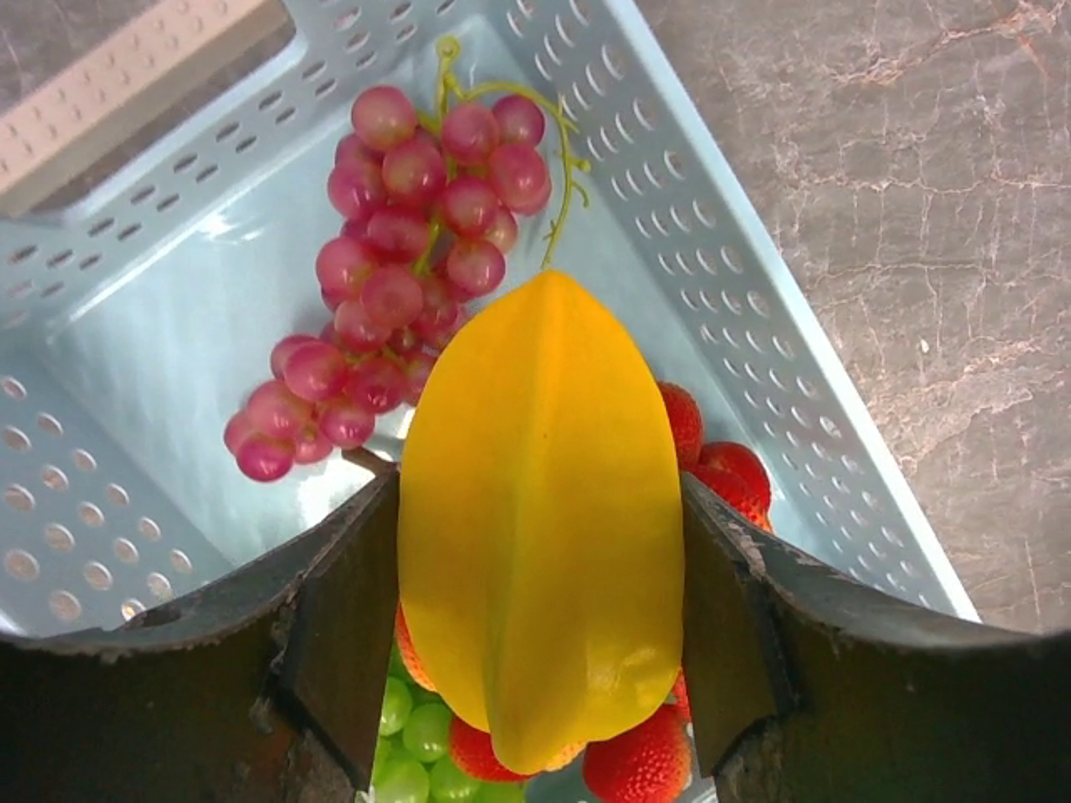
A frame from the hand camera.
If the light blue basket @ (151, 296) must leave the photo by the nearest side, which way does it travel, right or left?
left

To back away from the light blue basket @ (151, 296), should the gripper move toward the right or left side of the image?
right

